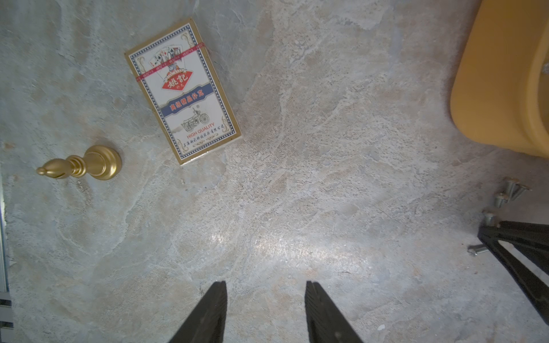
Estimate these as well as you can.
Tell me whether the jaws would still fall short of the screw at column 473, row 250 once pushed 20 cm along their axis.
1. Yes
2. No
2
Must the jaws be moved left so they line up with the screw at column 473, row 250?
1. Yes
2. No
2
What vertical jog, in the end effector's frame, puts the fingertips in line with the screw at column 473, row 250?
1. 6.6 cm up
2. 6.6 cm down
2
